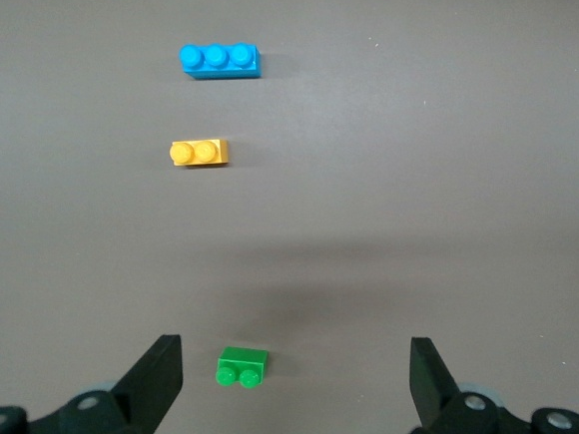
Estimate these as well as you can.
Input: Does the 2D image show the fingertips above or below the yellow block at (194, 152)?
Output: below
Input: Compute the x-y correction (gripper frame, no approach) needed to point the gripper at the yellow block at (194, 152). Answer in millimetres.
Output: left by 154 millimetres, then up by 93 millimetres
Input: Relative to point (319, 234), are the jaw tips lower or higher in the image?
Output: lower
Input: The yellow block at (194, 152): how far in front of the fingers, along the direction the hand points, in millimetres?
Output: ~338 millimetres
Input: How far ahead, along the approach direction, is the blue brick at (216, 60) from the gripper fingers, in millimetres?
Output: ~333 millimetres
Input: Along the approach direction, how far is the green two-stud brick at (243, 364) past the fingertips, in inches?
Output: ~13.6 inches
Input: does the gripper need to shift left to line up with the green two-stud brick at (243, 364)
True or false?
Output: true
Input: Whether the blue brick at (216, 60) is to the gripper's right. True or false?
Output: false
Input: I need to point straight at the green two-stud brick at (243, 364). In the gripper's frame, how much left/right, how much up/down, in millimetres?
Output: left by 99 millimetres, then down by 195 millimetres
